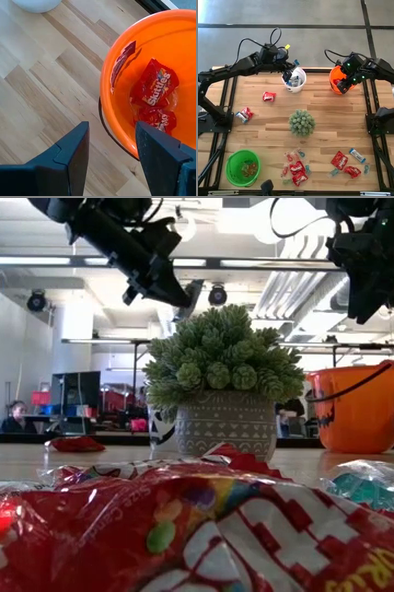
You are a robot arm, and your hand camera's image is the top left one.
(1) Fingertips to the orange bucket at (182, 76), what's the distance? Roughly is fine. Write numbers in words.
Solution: Two hundred twenty-two millimetres.
